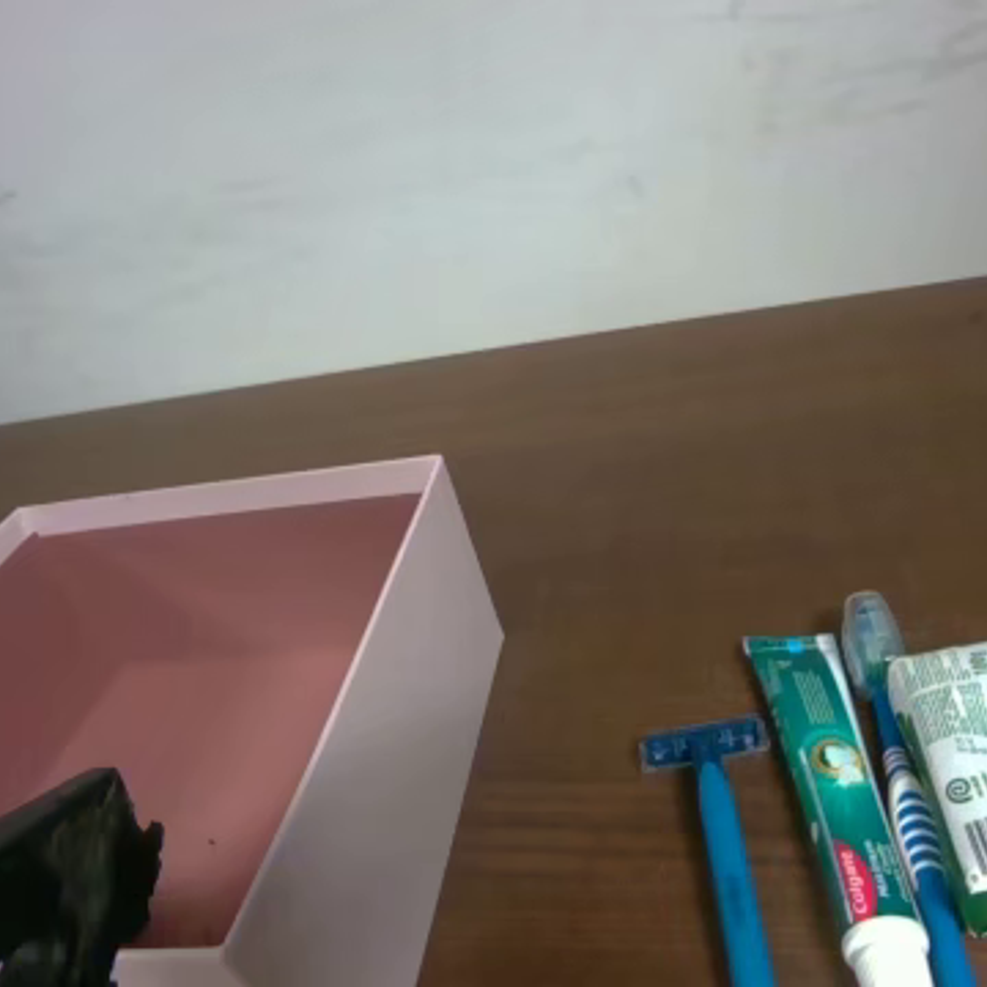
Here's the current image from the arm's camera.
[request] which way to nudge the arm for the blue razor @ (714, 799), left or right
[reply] Right.
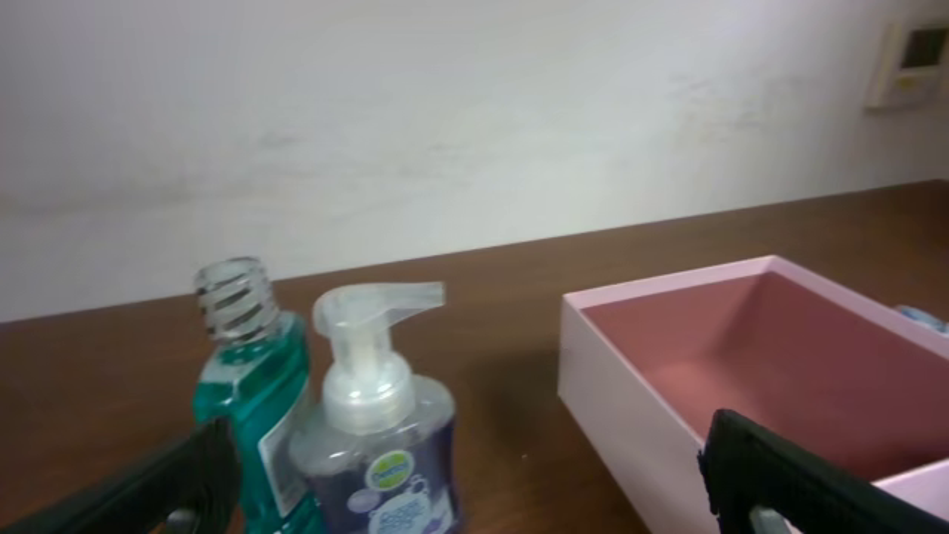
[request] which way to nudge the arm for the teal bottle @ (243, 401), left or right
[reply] Left.
